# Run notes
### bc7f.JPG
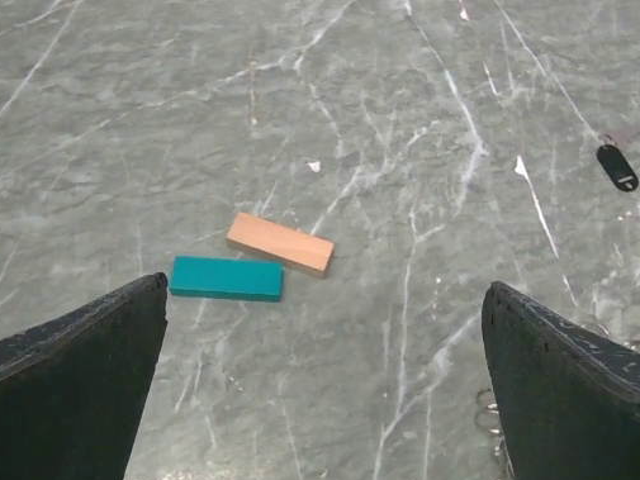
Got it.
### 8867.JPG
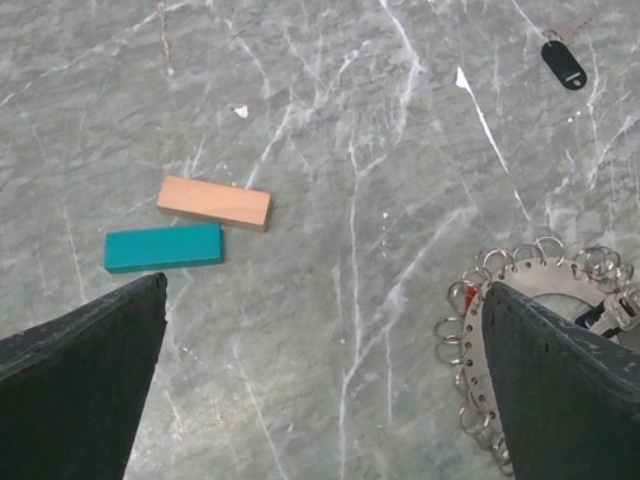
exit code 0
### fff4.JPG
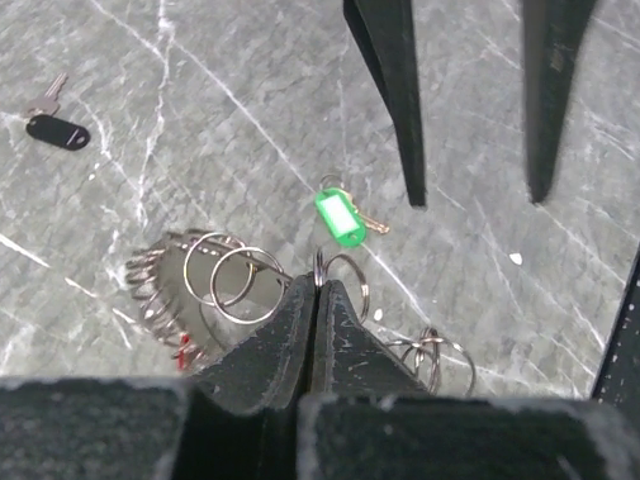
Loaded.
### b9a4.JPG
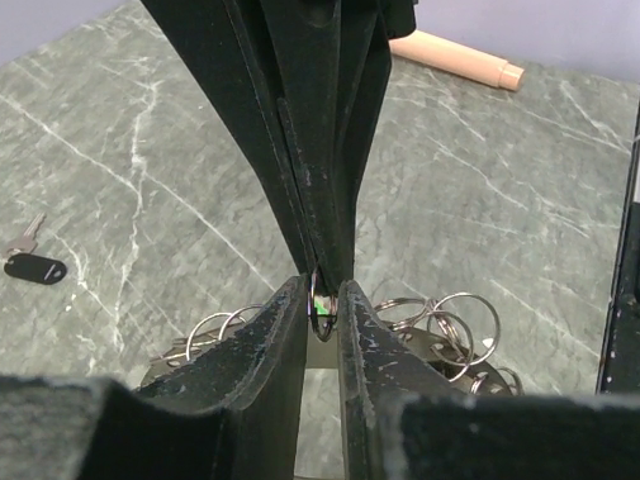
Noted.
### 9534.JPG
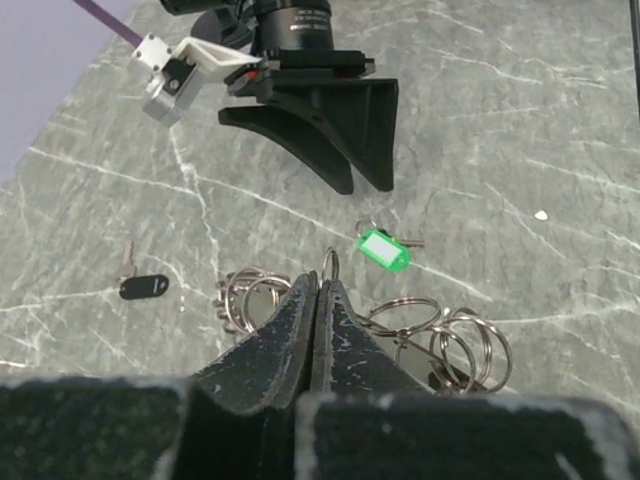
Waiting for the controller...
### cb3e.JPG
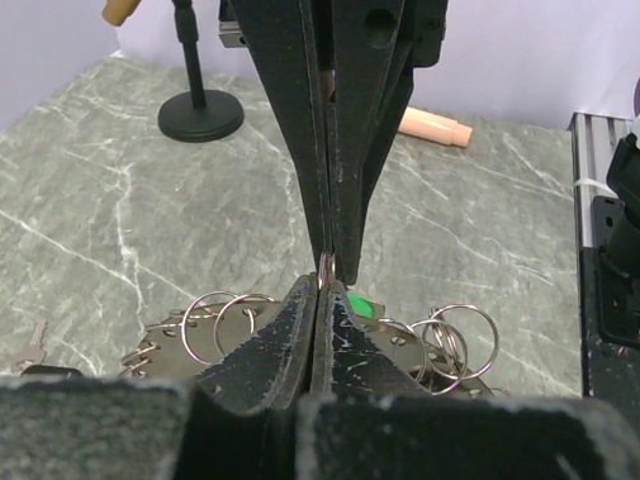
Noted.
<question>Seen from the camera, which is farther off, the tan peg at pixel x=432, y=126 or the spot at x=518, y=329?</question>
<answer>The tan peg at pixel x=432, y=126.</answer>
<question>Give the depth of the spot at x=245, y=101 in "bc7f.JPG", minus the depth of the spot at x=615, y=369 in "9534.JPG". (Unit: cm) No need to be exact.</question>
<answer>14 cm.</answer>
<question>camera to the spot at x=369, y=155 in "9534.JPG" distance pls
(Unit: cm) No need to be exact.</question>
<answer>39 cm.</answer>
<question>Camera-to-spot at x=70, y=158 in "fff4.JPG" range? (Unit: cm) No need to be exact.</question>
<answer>41 cm.</answer>
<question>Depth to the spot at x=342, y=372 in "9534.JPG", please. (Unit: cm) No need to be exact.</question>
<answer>8 cm.</answer>
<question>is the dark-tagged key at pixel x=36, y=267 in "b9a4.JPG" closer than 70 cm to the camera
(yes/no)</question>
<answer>Yes.</answer>
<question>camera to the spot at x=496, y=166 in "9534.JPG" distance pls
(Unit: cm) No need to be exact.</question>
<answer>45 cm.</answer>
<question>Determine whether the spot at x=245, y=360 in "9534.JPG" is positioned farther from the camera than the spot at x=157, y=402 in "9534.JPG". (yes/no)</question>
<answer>Yes.</answer>
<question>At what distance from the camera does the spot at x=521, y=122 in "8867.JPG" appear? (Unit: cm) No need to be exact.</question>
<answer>42 cm.</answer>
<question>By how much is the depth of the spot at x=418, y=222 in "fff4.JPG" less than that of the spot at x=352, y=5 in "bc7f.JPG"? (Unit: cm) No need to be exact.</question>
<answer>16 cm.</answer>
